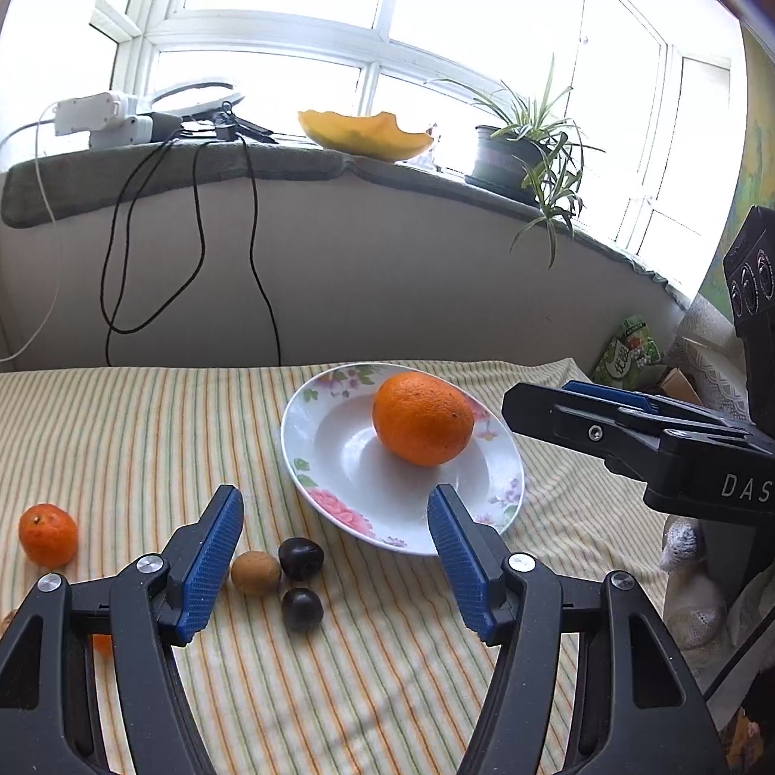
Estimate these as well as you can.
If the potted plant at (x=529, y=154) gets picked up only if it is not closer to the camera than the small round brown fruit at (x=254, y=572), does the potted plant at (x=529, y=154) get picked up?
yes

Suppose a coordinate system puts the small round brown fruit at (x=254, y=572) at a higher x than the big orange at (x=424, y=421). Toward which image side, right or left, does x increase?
left

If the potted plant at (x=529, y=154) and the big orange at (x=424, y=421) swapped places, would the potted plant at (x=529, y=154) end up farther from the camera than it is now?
no

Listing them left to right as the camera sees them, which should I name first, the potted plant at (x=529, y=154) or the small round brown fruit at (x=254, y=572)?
the small round brown fruit

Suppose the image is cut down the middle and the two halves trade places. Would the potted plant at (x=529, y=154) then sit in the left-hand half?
yes

